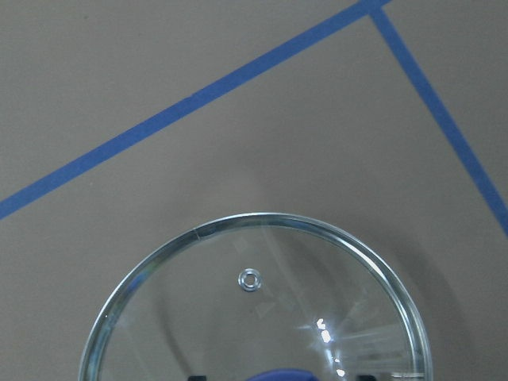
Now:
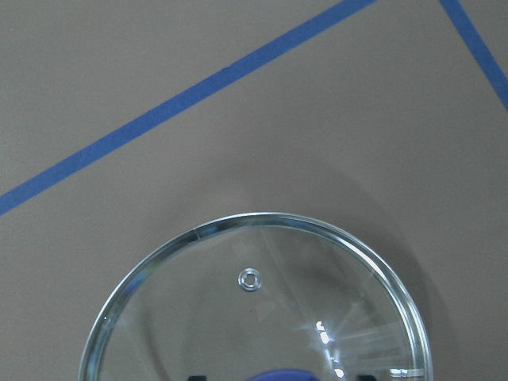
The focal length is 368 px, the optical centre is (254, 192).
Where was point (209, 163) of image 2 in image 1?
[172, 186]
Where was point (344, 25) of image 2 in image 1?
[298, 59]
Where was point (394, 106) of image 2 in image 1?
[343, 134]
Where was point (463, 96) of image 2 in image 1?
[407, 125]
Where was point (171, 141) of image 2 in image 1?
[136, 165]
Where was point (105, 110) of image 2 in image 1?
[75, 136]
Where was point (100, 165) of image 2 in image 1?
[70, 187]
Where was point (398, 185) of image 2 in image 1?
[347, 206]
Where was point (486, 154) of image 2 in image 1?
[429, 178]
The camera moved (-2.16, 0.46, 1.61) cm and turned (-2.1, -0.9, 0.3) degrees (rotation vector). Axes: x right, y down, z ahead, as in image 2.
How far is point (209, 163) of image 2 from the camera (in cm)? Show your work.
In image 1: (172, 186)
Lens distortion: small
Corrected for the turn = (172, 186) rotated by (2.1, 0.9, -0.3) degrees = (178, 173)
Shift in x = 178 − 209 = -31 px
Pixels from centre = 178 − 254 = -76 px
Depth = (focal length × move right − pixels from centre × move ahead) ÷ shift = (368 × (-2.16) − (-76) × 1.61) ÷ (-31) = (-794.88 − (-122.36)) ÷ (-31) = -672.52 ÷ (-31) = 21.7 cm
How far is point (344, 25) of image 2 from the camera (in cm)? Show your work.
In image 1: (298, 59)
Lens distortion: small
Corrected for the turn = (298, 59) rotated by (2.1, 0.9, -0.3) degrees = (304, 43)
Shift in x = 304 − 344 = -40 px
Pixels from centre = 304 − 254 = 50 px
Depth = (focal length × move right − pixels from centre × move ahead) ÷ shift = (368 × (-2.16) − 50 × 1.61) ÷ (-40) = (-794.88 − 80.5) ÷ (-40) = -875.38 ÷ (-40) = 21.9 cm
